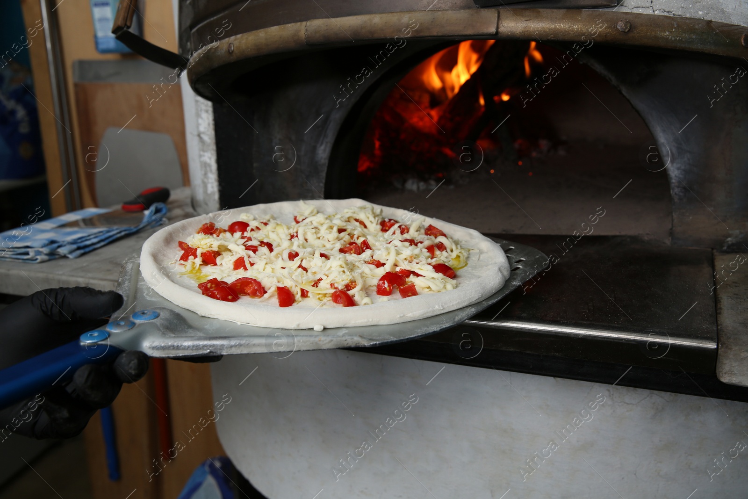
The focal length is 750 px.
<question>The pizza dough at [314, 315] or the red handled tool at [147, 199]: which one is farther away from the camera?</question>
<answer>the red handled tool</answer>
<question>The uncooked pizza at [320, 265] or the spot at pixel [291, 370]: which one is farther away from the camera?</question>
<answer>the spot at pixel [291, 370]</answer>
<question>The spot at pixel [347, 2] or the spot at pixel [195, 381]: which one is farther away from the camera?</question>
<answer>the spot at pixel [195, 381]</answer>
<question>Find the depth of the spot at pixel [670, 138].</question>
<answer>73.3 centimetres</answer>
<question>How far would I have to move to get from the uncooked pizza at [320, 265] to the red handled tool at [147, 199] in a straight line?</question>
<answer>53.6 centimetres</answer>
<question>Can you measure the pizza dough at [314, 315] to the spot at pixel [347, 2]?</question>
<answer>31.8 centimetres</answer>
